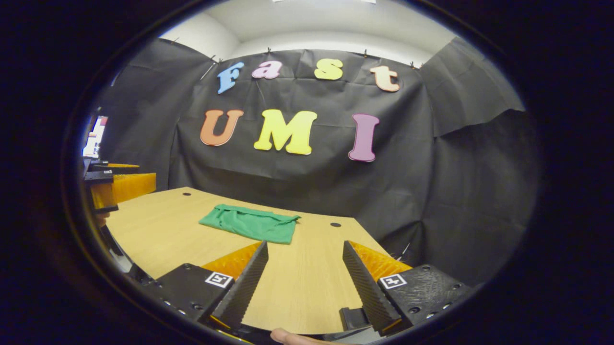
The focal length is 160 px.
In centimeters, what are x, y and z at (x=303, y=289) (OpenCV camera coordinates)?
(-1.1, 29.3, 25.9)

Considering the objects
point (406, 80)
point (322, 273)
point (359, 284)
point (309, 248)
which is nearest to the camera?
point (359, 284)

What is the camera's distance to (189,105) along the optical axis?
82.6 cm

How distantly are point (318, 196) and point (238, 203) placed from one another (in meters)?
0.47

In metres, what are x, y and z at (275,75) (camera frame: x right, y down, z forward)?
(-0.248, -0.852, 0.879)

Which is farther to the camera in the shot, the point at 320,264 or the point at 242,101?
the point at 242,101

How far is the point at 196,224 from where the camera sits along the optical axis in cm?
43.8

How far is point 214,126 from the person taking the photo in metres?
0.87

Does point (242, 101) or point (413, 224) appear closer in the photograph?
point (413, 224)

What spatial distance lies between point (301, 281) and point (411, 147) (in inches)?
35.99

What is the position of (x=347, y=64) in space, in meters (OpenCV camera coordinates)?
(0.290, -0.947, 0.818)

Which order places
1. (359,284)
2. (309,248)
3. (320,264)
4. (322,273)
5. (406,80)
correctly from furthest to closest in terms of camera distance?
(406,80) → (309,248) → (320,264) → (322,273) → (359,284)

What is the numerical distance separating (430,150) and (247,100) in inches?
49.83

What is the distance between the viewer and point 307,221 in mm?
723

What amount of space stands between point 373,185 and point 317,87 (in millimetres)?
803

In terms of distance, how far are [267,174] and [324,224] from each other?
1.465ft

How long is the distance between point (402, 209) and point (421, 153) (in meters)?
0.40

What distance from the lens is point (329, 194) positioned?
87.2 centimetres

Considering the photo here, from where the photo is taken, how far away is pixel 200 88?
33.37 inches

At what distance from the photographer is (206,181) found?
2.836 ft

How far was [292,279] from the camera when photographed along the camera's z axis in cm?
29.2

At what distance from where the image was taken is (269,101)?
895mm
